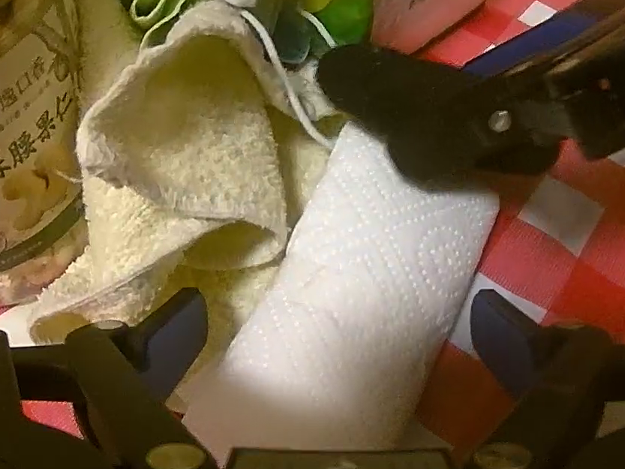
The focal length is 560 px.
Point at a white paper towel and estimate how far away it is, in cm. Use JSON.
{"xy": [327, 366], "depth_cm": 13.4}
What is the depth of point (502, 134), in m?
0.130
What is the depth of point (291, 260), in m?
0.154
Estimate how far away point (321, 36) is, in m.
0.209
